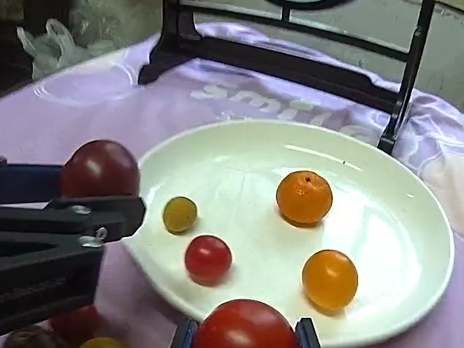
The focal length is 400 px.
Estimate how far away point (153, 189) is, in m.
0.32
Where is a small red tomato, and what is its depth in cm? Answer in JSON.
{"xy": [206, 257], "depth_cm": 24.9}
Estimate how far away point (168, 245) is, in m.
0.29
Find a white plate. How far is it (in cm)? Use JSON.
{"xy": [385, 219], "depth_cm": 32.8}
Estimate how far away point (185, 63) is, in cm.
58.5
